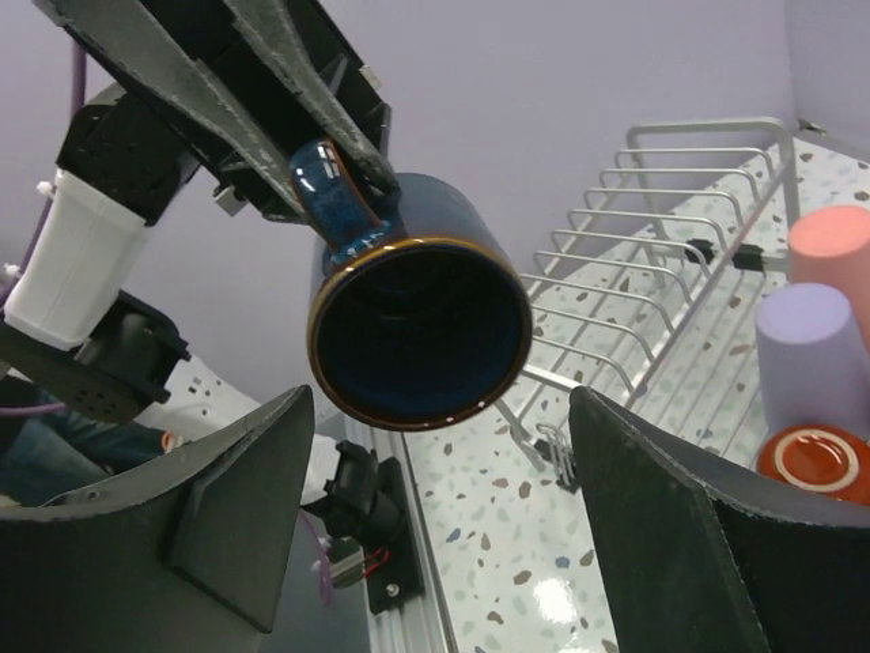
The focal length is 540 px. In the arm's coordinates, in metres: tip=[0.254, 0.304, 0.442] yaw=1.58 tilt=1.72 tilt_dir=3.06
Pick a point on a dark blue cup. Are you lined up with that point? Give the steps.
Dark blue cup: pixel (422, 316)
Where the gripper would land if lowered straight down: (465, 428)
Offset right in the image: about -0.008 m
Offset up in the image: about 0.042 m
Image right, in the arm's axes = (cos(yaw), sin(yaw)) = (cos(1.58), sin(1.58)) = (-0.009, 1.000)
Image up, in the arm's axes = (-sin(yaw), cos(yaw)) = (-1.000, -0.009)
Move = offset right * image right + offset up * image up = -0.008 * (-0.009, 1.000) + 0.042 * (-1.000, -0.009) = (-0.042, -0.008) m
New position = tip + move = (0.254, 0.304) + (-0.042, -0.008) = (0.212, 0.296) m
Distance to move = sqrt((-0.042)^2 + (-0.008)^2) = 0.043 m
Lined up (within 0.02 m)? 0.043 >= 0.02, so no
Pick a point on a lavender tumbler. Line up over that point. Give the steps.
Lavender tumbler: pixel (813, 361)
Where the gripper would land if lowered straight down: (465, 428)
Offset right in the image: about 0.158 m
Offset up in the image: about 0.177 m
Image right, in the arm's axes = (cos(yaw), sin(yaw)) = (cos(1.58), sin(1.58)) = (-0.009, 1.000)
Image up, in the arm's axes = (-sin(yaw), cos(yaw)) = (-1.000, -0.009)
Move = offset right * image right + offset up * image up = 0.158 * (-0.009, 1.000) + 0.177 * (-1.000, -0.009) = (-0.178, 0.156) m
New position = tip + move = (0.254, 0.304) + (-0.178, 0.156) = (0.076, 0.460) m
Distance to move = sqrt((-0.178)^2 + 0.156^2) = 0.237 m
Lined up before moving (within 0.02 m)? 0.237 >= 0.02, so no
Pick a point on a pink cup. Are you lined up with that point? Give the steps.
Pink cup: pixel (829, 241)
Where the gripper would land if lowered straight down: (465, 428)
Offset right in the image: about 0.213 m
Offset up in the image: about 0.263 m
Image right, in the arm's axes = (cos(yaw), sin(yaw)) = (cos(1.58), sin(1.58)) = (-0.009, 1.000)
Image up, in the arm's axes = (-sin(yaw), cos(yaw)) = (-1.000, -0.009)
Move = offset right * image right + offset up * image up = 0.213 * (-0.009, 1.000) + 0.263 * (-1.000, -0.009) = (-0.265, 0.211) m
New position = tip + move = (0.254, 0.304) + (-0.265, 0.211) = (-0.011, 0.515) m
Distance to move = sqrt((-0.265)^2 + 0.211^2) = 0.339 m
Lined up (within 0.02 m)? 0.339 >= 0.02, so no
